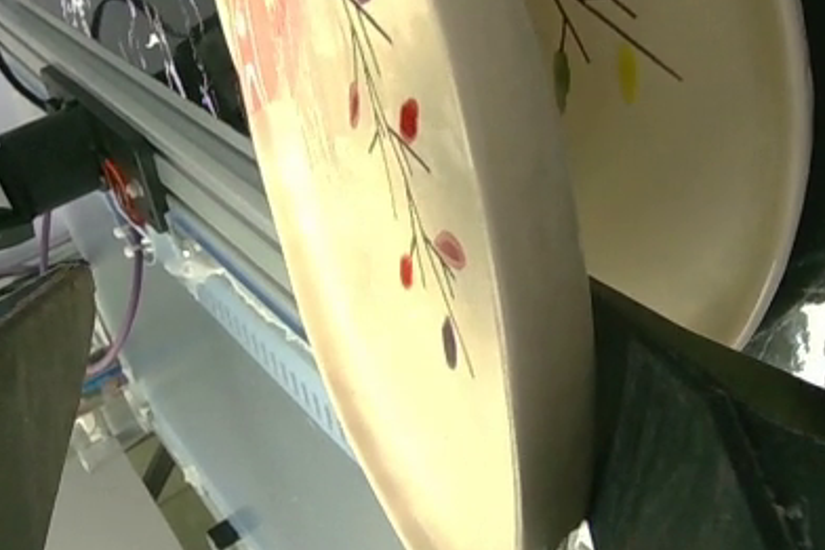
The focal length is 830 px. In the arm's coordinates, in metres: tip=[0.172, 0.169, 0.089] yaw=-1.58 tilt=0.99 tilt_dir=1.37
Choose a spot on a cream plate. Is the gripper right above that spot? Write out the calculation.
Cream plate: pixel (672, 41)
Going straight down, the gripper lands at: (588, 142)
Offset right in the picture ≈ 0.012 m
Offset up in the picture ≈ 0.031 m
Picture right, in the arm's axes = (cos(yaw), sin(yaw)) = (cos(-1.58), sin(-1.58)) = (-0.009, -1.000)
Picture up, in the arm's axes = (-sin(yaw), cos(yaw)) = (1.000, -0.009)
Move = offset right × picture right + offset up × picture up = 0.012 × (-0.009, -1.000) + 0.031 × (1.000, -0.009) = (0.031, -0.012) m
Goal = tip + move = (0.172, 0.169) + (0.031, -0.012) = (0.203, 0.157) m
Distance to move = √(0.031² + (-0.012)²) = 0.033 m
Lined up (within 0.02 m)? 0.033 ≥ 0.02, so no
